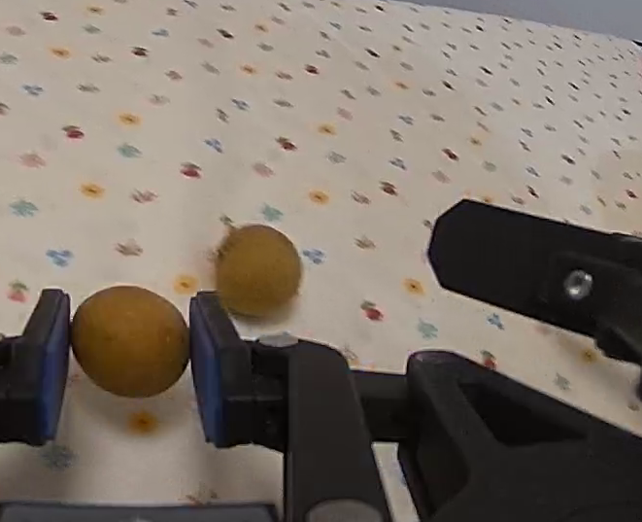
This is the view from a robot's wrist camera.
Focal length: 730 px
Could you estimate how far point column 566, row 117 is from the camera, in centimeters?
Roughly 43.8 cm
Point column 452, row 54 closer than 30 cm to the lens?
No
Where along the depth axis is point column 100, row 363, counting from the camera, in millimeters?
Roughly 136 mm
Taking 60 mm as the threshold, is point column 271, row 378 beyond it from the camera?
Yes
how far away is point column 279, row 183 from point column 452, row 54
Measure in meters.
Roughly 0.213 m
